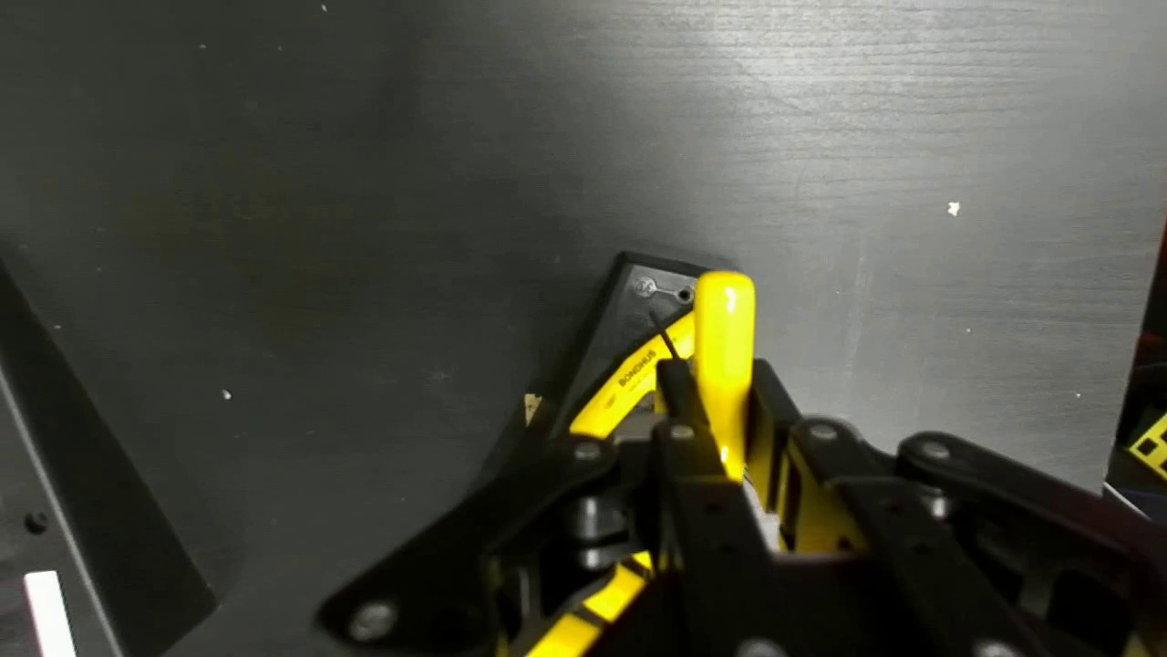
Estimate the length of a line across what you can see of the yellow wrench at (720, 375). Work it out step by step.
True size ≈ 1.3 cm
Edge pixels: (693, 374), (750, 377)
Size in pixels = sqrt((750 - 693)^2 + (377 - 374)^2) = 57 px
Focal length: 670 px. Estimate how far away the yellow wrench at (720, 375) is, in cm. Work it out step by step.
Depth = focal length * true size / size in pixels = 670 * 1.3 / 57 = 15.3 cm
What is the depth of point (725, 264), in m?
0.29
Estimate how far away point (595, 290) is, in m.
0.29
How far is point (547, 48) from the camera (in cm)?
26.1
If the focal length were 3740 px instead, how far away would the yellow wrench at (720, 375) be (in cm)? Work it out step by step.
Depth = focal length * true size / size in pixels = 3740 * 1.3 / 57 = 85.3 cm
